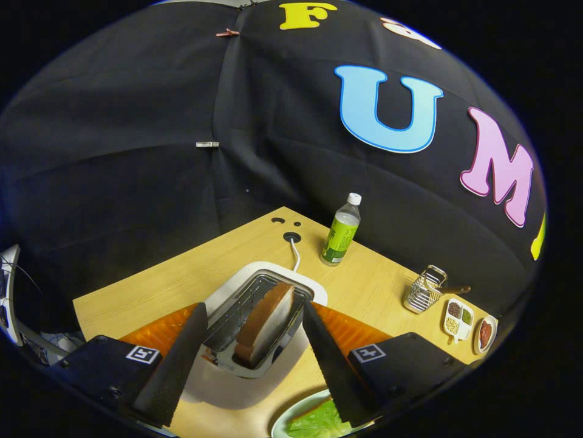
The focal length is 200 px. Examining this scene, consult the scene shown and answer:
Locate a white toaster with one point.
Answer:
(254,380)

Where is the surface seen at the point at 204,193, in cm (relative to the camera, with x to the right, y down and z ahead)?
(-38.1, -13.2, 81.6)

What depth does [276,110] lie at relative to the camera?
25.09 inches

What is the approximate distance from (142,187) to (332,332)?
2.482ft

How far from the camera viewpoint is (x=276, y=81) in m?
0.576

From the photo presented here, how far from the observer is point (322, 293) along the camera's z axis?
218mm

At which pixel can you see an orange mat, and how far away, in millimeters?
(156, 331), 76 millimeters

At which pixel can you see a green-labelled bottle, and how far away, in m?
(340, 231), 0.463 m

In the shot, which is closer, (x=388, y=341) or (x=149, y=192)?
(x=388, y=341)

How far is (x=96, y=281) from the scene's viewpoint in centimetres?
46.7

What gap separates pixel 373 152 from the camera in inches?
21.00

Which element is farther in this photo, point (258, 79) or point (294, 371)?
point (258, 79)

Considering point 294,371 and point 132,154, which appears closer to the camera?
point 294,371

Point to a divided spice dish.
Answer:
(458,319)

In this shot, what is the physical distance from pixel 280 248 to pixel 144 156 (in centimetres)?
59.2

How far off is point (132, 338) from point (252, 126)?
2.718 feet

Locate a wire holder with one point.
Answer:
[424,292]

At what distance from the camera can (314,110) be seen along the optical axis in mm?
568

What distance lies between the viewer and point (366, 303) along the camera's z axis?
0.405 meters

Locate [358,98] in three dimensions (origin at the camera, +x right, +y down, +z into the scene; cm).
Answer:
(22.3, -41.4, 47.5)

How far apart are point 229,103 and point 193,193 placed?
0.477 metres

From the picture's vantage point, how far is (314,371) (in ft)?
0.795

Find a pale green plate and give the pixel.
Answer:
(284, 421)
